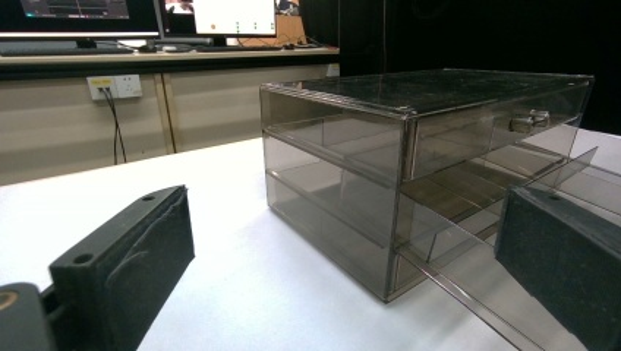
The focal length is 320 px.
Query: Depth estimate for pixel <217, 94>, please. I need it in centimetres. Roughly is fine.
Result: About 119 centimetres.
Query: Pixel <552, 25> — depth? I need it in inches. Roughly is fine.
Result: About 28 inches.
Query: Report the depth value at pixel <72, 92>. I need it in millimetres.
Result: About 944 millimetres.
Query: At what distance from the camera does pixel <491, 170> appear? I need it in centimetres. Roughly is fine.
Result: About 20 centimetres.
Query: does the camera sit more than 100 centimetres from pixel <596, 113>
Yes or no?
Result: No.
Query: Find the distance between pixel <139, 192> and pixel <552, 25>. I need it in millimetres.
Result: About 899 millimetres.
